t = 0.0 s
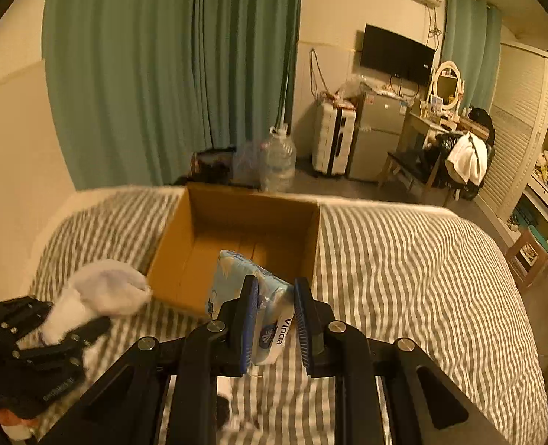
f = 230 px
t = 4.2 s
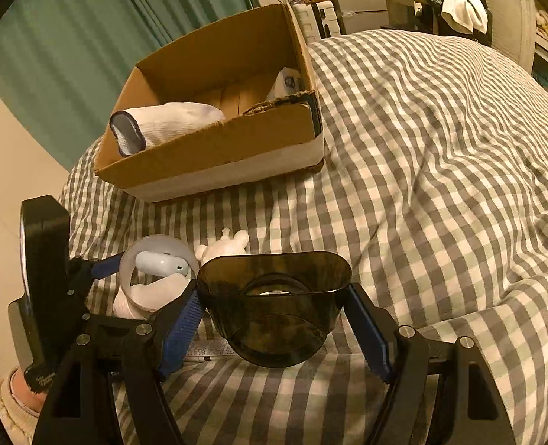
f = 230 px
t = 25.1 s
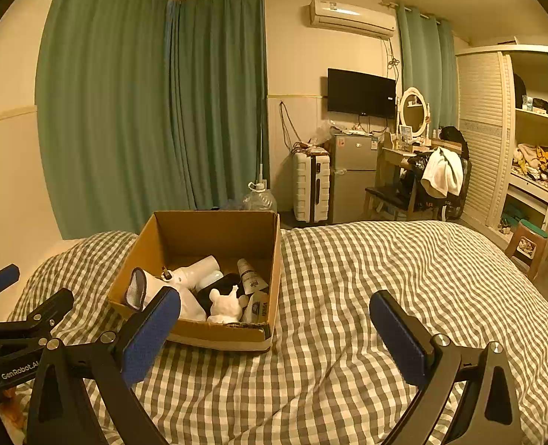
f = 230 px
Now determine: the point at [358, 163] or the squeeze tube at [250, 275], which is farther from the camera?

The point at [358, 163]

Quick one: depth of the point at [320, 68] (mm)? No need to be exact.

1763 millimeters

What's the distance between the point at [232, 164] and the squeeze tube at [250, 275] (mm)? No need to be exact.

1931 millimeters

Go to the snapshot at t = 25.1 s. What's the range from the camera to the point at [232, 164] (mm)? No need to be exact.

2116 millimeters

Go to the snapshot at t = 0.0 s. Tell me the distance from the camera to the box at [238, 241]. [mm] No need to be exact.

412 millimeters

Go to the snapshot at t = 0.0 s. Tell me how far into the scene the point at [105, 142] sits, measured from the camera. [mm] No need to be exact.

837 millimeters

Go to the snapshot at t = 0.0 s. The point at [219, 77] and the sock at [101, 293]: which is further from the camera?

The point at [219, 77]

